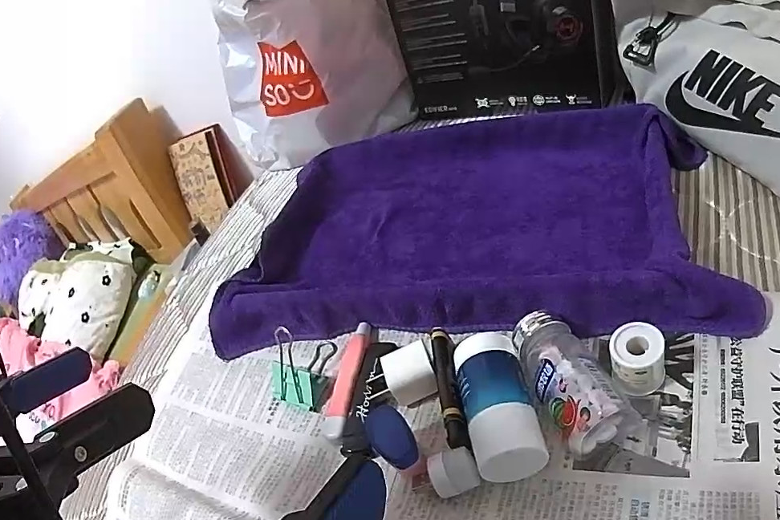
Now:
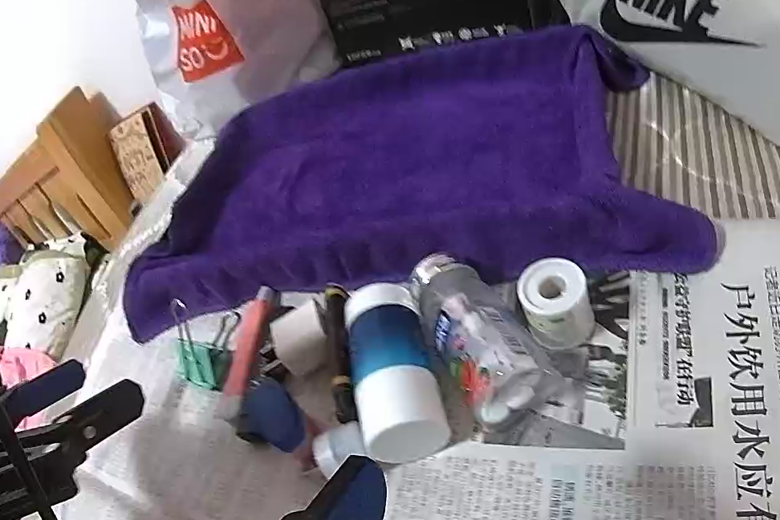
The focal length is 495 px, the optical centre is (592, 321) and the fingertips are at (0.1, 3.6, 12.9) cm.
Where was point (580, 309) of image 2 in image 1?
[658, 364]
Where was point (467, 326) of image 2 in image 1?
[567, 373]
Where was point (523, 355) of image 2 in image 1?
[615, 399]
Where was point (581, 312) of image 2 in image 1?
[658, 366]
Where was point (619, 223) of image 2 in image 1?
[690, 294]
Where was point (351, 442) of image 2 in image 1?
[463, 464]
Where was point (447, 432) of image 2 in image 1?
[546, 458]
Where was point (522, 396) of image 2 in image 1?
[609, 433]
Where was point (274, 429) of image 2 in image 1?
[391, 449]
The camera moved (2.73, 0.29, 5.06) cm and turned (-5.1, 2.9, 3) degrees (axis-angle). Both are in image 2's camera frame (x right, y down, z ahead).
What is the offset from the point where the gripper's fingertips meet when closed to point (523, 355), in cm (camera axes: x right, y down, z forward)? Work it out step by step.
Same point in image 1: (615, 399)
Lens distortion: small
Corrected for the turn = (615, 399) rotated by (5.1, -2.9, -3) degrees = (593, 354)
Parallax in x = 593 - 523 = 70 px
Pixels from centre = 593 - 592 = 1 px
Depth = (focal length * move right - pixels from centre * move ahead) / parallax = (495 * 2.73 - 1 * 5.06) / 70 = (1351.35 - 5.06) / 70 = 1346.29 / 70 = 19.2 cm
Right of the camera = (x - centre x) * depth / focal length = (523 - 592) * 19.2 / 495 = -2.7 cm
Down from the camera = (y - centre y) * depth / focal length = (355 - 321) * 19.2 / 495 = 1.3 cm
From the fingertips = (right, down, depth) - fingertips = (-2.7, 1.3, 19.2) - (0.1, 3.6, 12.9) = (-2.8, -2.3, 6.3) cm
Would the fingertips close on that exact spot? no
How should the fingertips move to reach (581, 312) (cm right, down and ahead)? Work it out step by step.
Same point in image 1: (658, 366)
Lens distortion: small
Corrected for the turn = (658, 366) rotated by (5.1, -2.9, -3) degrees = (634, 319)
Parallax in x = 634 - 581 = 53 px
Pixels from centre = 634 - 592 = 42 px
Depth = (focal length * move right - pixels from centre * move ahead) / parallax = (495 * 2.73 - 42 * 5.06) / 53 = (1351.35 - 212.52) / 53 = 1138.83 / 53 = 21.5 cm
Right of the camera = (x - centre x) * depth / focal length = (581 - 592) * 21.5 / 495 = -0.5 cm
Down from the camera = (y - centre y) * depth / focal length = (312 - 321) * 21.5 / 495 = -0.4 cm
From the fingertips = (right, down, depth) - fingertips = (-0.5, -0.4, 21.5) - (0.1, 3.6, 12.9) = (-0.6, -4.0, 8.6) cm
Would the fingertips close on that exact spot? no
